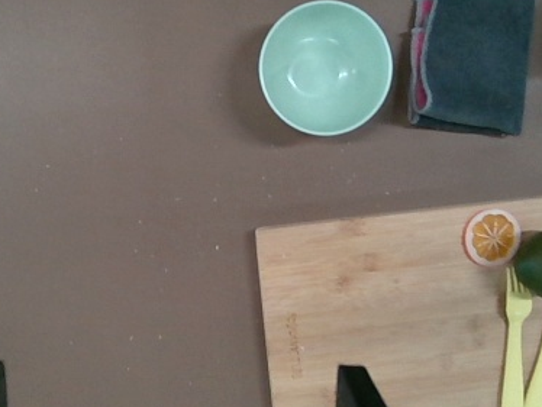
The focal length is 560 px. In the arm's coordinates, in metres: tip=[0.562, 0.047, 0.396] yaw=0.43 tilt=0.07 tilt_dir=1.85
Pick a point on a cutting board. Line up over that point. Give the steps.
Cutting board: at (381, 294)
Spot straight below the gripper: (195, 215)
Gap right in the picture ≈ 0.185 m
Gap up in the picture ≈ -0.081 m
Picture right, in the arm's axes = (cos(yaw), sin(yaw)) = (cos(0.43), sin(0.43)) = (0.909, 0.417)
Picture up, in the arm's axes = (-sin(yaw), cos(yaw)) = (-0.417, 0.909)
Move = gap right × picture right + gap up × picture up = 0.185 × (0.909, 0.417) + (-0.081) × (-0.417, 0.909) = (0.202, 0.004) m
Goal = tip + move = (0.562, 0.047) + (0.202, 0.004) = (0.764, 0.051) m
Distance to move = √(0.202² + 0.004²) = 0.202 m
Lined up before moving (within 0.02 m)? 0.202 ≥ 0.02, so no
